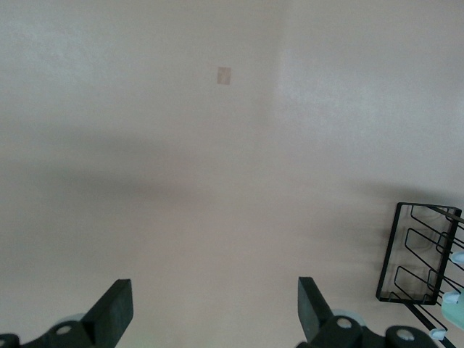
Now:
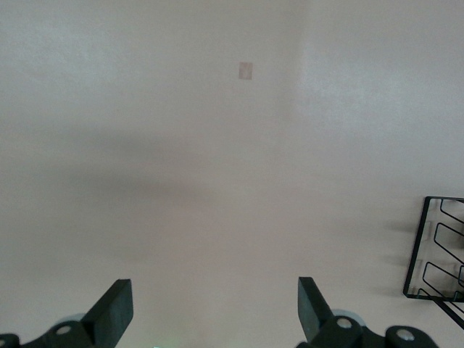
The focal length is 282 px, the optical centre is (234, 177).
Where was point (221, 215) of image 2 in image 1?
[198, 219]
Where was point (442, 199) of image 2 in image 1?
[413, 205]
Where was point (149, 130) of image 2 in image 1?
[126, 132]
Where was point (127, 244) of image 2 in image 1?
[101, 248]
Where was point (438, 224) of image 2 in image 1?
[409, 229]
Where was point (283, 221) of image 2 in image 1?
[259, 225]
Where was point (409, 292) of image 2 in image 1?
[381, 295]
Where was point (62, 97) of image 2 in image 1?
[36, 96]
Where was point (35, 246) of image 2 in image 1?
[3, 249]
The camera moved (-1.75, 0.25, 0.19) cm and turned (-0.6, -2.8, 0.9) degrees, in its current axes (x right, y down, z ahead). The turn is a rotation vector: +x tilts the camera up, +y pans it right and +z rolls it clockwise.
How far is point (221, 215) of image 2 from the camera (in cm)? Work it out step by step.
In image 1: (198, 219)
Lens distortion: small
Corrected for the turn = (198, 219) rotated by (0.6, 2.8, -0.9) degrees = (213, 216)
Parallax in x = 213 − 221 = -8 px, too small to triangulate
Estimated depth ≈ 57.7 cm
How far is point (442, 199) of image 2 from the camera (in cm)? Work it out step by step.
In image 1: (413, 205)
Lens distortion: small
Corrected for the turn = (413, 205) rotated by (0.6, 2.8, -0.9) degrees = (433, 200)
Parallax in x = 433 − 442 = -9 px, too small to triangulate
Estimated depth ≈ 55.4 cm
